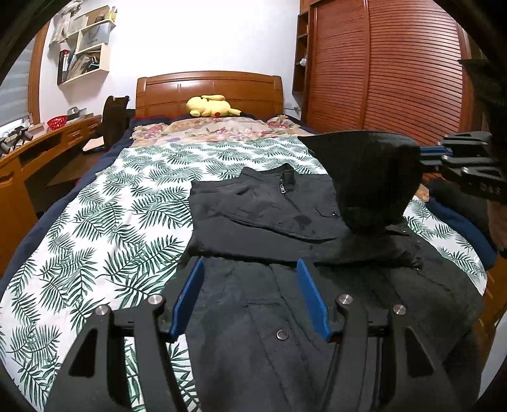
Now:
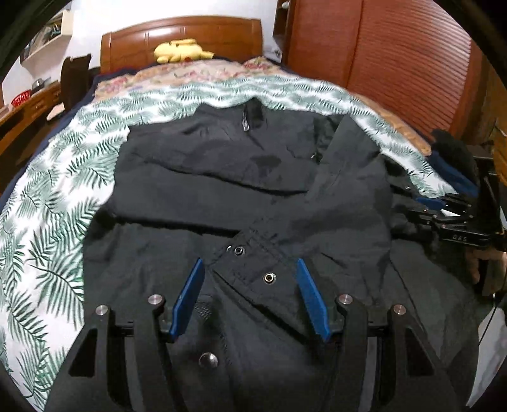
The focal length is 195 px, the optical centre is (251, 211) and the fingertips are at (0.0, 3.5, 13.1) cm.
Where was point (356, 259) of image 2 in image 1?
[371, 283]
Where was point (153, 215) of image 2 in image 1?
[232, 252]
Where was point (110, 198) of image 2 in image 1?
[193, 238]
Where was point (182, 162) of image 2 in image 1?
[246, 218]
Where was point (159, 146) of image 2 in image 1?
[224, 203]
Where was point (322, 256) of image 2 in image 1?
[345, 282]
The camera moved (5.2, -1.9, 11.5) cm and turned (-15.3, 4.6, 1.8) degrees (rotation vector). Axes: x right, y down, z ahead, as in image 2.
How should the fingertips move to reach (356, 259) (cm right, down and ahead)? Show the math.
In image 1: (371, 283)
Lens distortion: too large to triangulate
Estimated depth: about 15.2 cm
Right of the camera: about 9.3 cm
Down from the camera: about 4.3 cm
Offset = (right, down, depth) - fingertips = (9.3, 4.3, 15.2) - (0.0, 3.5, 13.1) = (9.3, 0.8, 2.1) cm
Between the fingers? no
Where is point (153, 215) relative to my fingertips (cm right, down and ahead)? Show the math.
In image 1: (232, 252)
Lens distortion: too large to triangulate
Estimated depth: about 18.4 cm
Right of the camera: about -10.2 cm
Down from the camera: about 0.4 cm
Offset = (right, down, depth) - fingertips = (-10.2, 0.4, 18.4) - (0.0, 3.5, 13.1) = (-10.2, -3.1, 5.3) cm
Between the fingers? no
